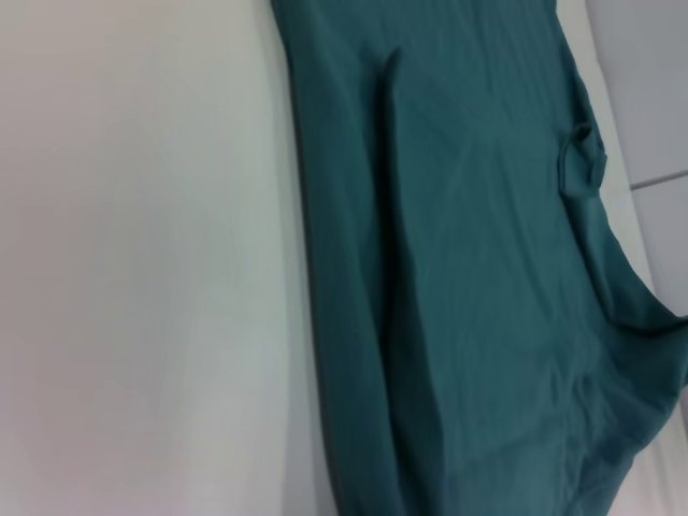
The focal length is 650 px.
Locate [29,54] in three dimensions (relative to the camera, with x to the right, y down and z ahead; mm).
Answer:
(-66, -45, 143)

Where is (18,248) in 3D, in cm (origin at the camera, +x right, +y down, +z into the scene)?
(-6.3, -0.3, 13.1)

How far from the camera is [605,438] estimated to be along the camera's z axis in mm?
423

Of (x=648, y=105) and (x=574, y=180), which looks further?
(x=648, y=105)

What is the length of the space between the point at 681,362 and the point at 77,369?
0.478m

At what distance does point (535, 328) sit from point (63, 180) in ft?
0.980

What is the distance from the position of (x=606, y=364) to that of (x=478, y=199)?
217mm

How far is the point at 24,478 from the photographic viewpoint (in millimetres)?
121

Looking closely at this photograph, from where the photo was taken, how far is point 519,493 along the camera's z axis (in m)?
0.305

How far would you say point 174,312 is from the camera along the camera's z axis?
0.161m

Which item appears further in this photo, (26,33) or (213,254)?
(213,254)

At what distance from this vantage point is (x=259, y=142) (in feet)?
0.672

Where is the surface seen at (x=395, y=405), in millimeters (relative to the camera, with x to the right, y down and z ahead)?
(20, 50, 229)

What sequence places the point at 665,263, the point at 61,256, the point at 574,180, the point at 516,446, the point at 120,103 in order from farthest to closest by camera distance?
the point at 665,263 > the point at 574,180 > the point at 516,446 > the point at 120,103 > the point at 61,256

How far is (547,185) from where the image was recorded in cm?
48.5

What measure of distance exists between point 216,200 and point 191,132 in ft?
0.064

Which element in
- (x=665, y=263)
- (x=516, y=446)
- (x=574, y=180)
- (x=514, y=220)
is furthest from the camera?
(x=665, y=263)

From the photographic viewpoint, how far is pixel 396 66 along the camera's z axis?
0.289 metres

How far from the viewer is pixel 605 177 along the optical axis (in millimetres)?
752

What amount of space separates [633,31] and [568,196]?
0.533 meters

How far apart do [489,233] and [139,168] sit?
0.232 metres

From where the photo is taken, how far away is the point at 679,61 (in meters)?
0.881

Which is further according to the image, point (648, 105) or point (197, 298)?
point (648, 105)
